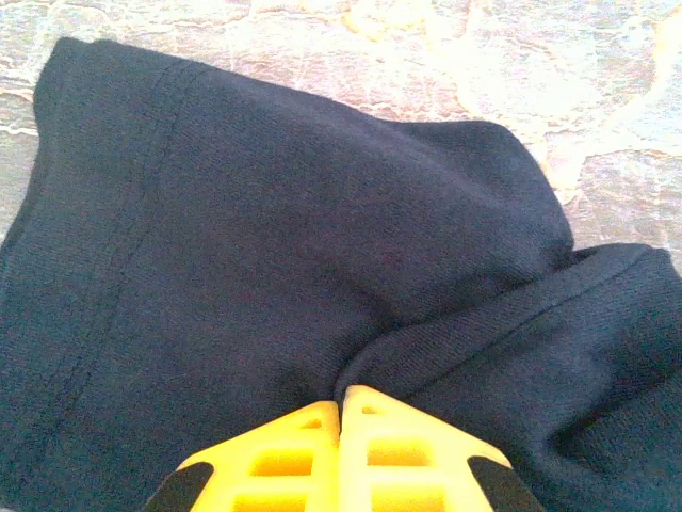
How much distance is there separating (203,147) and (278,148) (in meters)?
0.018

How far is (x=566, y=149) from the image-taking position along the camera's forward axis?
12.4 centimetres

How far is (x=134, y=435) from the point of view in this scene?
0.091 meters

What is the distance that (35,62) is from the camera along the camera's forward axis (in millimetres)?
104

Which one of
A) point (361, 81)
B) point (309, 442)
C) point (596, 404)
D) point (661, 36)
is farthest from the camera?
point (661, 36)

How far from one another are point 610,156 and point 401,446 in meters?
0.111

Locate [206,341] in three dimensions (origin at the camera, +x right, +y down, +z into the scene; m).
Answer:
(-0.029, 0.019, 0.094)

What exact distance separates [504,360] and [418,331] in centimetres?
1.9

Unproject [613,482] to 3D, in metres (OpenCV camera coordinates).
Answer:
(0.058, 0.047, 0.086)

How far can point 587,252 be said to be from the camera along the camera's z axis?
0.349 feet

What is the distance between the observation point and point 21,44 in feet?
0.339

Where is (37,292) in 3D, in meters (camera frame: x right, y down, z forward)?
(-0.066, 0.008, 0.092)

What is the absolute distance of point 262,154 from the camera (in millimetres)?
97

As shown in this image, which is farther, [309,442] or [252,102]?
[252,102]

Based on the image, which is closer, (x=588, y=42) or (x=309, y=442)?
(x=309, y=442)

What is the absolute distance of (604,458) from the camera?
3.48 inches

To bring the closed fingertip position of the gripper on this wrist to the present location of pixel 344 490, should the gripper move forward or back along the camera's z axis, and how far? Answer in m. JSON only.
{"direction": "back", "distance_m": 0.037}

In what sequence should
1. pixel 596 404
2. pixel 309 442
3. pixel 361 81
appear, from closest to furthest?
pixel 309 442 → pixel 596 404 → pixel 361 81

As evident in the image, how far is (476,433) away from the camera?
0.289 ft

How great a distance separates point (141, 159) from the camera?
97 millimetres

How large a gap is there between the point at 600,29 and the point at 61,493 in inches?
7.69

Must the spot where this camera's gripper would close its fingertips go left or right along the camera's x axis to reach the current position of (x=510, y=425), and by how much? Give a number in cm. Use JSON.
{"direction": "right", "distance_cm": 3.5}

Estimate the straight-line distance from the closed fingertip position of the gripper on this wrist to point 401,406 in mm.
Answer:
17

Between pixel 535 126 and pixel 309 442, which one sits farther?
pixel 535 126

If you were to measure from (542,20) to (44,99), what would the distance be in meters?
0.144

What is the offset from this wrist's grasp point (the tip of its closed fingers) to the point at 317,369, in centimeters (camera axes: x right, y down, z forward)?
(-0.5, -0.9, 0.1)

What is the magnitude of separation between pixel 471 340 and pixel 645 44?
0.122 meters
